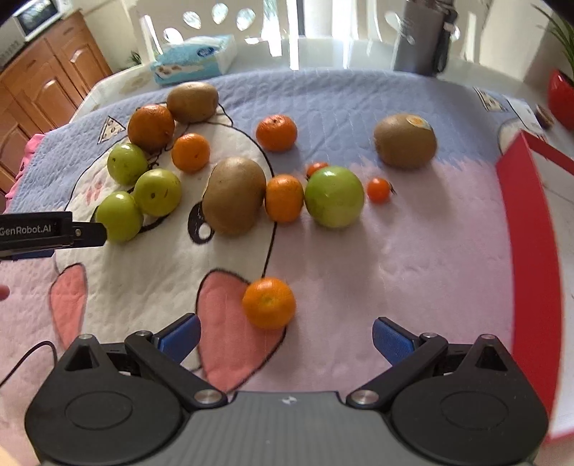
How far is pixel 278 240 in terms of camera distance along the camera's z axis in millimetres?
223

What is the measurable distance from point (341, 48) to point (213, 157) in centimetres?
35.6

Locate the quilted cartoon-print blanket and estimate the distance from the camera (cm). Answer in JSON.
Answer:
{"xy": [395, 251], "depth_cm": 21.3}

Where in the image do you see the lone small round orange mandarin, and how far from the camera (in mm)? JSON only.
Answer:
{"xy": [269, 303], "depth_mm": 178}

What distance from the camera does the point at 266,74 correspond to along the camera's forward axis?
0.305 metres

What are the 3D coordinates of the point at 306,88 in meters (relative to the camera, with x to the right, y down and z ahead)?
(0.024, -0.212, 0.294)

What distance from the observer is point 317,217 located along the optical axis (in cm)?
20.8

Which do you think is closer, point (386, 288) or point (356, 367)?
point (356, 367)

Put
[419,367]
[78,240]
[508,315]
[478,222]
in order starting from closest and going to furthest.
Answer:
1. [419,367]
2. [78,240]
3. [508,315]
4. [478,222]

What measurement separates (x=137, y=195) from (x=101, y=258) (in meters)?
0.079

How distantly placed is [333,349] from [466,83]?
51.6 centimetres

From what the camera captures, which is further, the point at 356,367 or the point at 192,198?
the point at 192,198

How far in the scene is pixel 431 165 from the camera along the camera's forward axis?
24.5 centimetres

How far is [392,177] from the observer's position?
0.241m

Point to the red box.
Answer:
[531, 251]

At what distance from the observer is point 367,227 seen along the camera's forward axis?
22.3 cm

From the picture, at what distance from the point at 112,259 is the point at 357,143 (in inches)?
10.94

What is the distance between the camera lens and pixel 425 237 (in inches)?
8.48

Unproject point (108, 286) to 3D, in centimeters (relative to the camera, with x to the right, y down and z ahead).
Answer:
(-17.4, 3.2, 21.6)

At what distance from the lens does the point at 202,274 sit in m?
0.216
